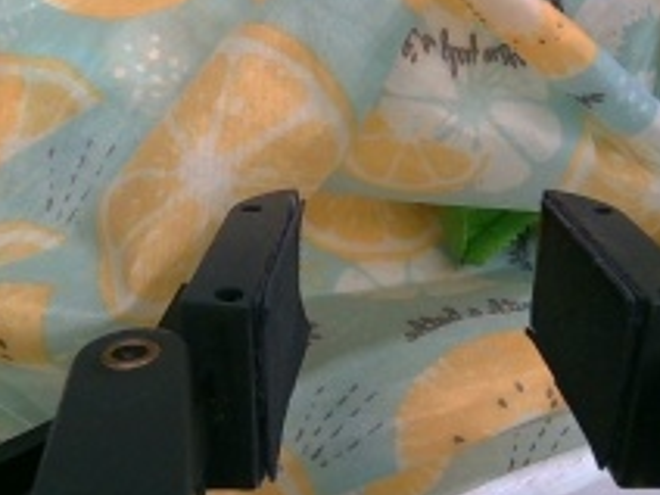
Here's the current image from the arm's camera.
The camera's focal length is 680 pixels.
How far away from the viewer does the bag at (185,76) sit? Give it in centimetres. 11.8
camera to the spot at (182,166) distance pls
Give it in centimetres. 11.3
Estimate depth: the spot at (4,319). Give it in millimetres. 109
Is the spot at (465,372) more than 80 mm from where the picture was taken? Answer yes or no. Yes.
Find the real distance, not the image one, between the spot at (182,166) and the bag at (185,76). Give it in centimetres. 1.7
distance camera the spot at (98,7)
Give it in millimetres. 127
